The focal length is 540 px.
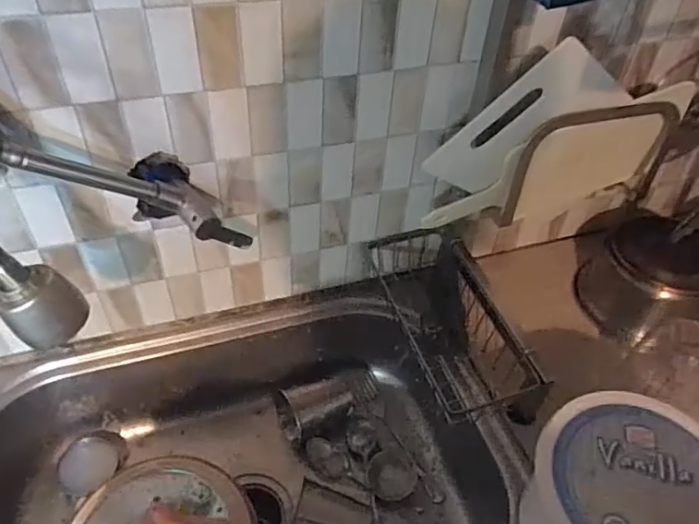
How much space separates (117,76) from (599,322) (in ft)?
2.079

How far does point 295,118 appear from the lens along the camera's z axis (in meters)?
0.541

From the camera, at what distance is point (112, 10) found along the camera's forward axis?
42.1 centimetres

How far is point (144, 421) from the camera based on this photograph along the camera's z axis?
0.738 metres

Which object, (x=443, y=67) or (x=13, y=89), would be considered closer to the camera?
(x=13, y=89)

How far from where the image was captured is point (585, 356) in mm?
717

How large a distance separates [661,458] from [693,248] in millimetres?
349

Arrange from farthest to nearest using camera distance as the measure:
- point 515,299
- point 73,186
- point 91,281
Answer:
point 515,299, point 91,281, point 73,186

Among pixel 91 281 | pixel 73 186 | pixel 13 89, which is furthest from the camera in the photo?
pixel 91 281

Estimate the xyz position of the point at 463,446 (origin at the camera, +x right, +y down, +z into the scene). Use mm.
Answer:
(167, 271, 794)

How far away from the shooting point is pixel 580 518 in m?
0.435

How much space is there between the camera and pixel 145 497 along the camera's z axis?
1.946ft

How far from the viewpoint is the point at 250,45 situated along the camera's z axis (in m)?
0.478

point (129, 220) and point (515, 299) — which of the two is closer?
point (129, 220)

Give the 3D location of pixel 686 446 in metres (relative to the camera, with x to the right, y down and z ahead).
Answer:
(0.288, 0.158, 0.466)

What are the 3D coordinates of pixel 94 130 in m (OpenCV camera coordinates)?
(-0.228, -0.118, 0.483)

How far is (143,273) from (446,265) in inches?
14.54

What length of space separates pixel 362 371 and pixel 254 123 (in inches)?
16.78

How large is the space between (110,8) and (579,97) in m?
0.427

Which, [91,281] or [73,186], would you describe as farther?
[91,281]

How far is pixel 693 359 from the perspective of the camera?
562mm

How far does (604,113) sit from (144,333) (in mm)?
579

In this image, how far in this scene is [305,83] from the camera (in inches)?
20.48
